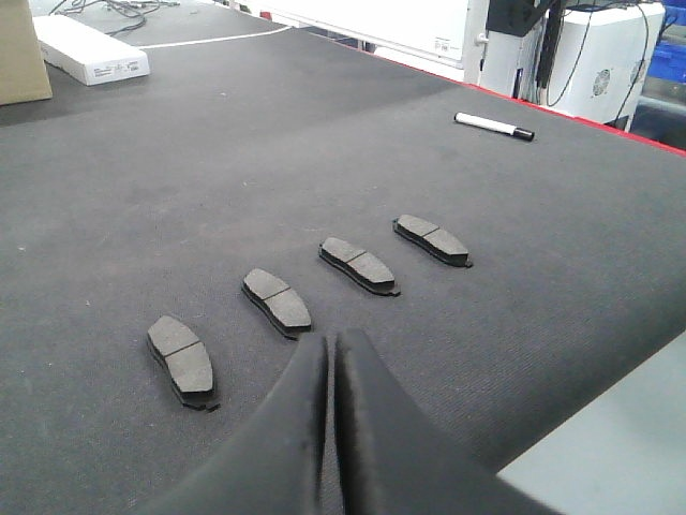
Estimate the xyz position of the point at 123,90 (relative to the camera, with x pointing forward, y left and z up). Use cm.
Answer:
(108.1, 41.9, 29.0)

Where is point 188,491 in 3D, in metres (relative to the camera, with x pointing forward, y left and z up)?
(0.068, 0.018, -0.033)

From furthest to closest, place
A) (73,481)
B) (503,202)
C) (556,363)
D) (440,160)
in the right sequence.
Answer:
(440,160), (503,202), (556,363), (73,481)

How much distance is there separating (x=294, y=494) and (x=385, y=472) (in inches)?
0.49

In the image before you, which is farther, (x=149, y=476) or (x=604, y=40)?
(x=604, y=40)

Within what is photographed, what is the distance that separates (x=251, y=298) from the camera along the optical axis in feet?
1.685

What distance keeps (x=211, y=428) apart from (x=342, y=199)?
0.373 meters

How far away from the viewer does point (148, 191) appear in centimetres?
70.8

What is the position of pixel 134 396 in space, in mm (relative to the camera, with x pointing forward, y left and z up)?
(417, 153, -128)

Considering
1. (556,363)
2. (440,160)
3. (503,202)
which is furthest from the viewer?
(440,160)

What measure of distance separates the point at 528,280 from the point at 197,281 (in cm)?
34.2

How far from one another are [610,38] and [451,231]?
4.797 feet

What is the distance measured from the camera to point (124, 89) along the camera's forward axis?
3.571 feet

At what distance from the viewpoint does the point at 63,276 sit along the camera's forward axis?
21.51 inches

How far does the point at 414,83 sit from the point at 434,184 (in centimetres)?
49.9

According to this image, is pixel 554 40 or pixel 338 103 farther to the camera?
pixel 554 40

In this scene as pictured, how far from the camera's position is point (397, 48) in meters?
1.342

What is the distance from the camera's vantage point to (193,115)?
0.964m

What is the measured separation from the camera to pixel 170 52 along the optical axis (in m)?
1.374

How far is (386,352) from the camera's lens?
462 mm

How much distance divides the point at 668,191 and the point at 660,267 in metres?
0.203

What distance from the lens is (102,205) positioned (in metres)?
0.674

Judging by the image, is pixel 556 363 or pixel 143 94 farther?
pixel 143 94
